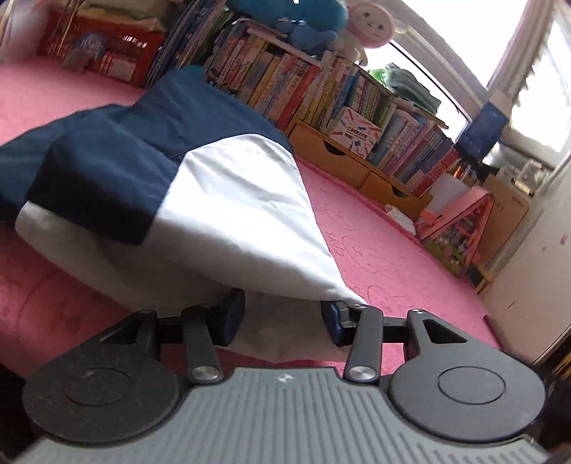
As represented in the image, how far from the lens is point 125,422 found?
37 millimetres

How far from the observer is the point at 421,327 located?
7.8cm

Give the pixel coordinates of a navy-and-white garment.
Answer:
(213,199)

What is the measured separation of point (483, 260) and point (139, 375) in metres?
0.872

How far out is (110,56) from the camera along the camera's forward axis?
15.87 inches

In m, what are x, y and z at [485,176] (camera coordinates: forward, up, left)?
(0.686, 0.179, -0.668)

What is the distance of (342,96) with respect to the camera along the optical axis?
63.4 centimetres

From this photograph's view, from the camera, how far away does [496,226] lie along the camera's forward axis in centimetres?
62.5

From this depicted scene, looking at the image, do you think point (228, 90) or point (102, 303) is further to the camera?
point (228, 90)

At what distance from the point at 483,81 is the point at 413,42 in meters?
0.387

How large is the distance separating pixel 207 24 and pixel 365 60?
17.45 inches

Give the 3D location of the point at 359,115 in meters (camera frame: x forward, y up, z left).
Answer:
(0.607, 0.291, -0.188)

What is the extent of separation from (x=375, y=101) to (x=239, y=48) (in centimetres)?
39.0

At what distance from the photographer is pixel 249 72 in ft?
1.811

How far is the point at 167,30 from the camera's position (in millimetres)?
418

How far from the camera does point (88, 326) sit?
99 millimetres

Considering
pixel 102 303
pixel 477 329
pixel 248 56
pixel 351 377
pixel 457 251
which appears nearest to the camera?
pixel 351 377

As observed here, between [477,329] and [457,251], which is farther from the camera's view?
[457,251]
